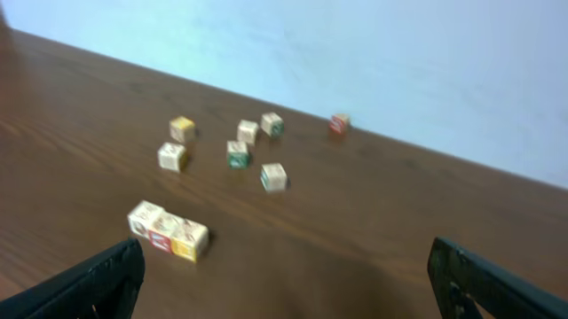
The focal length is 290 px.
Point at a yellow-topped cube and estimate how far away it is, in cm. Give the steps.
Location: (182, 125)
Edges: (170, 129), (194, 129)
Size in pixels = 194 - 170 = 24 px
Actual size: about 4.0 cm
Distance = focal length * actual size / size in pixels = 290 * 4.0 / 24 = 48.3 cm
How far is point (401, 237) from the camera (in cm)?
40.9
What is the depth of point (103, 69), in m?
0.69
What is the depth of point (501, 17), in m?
0.47
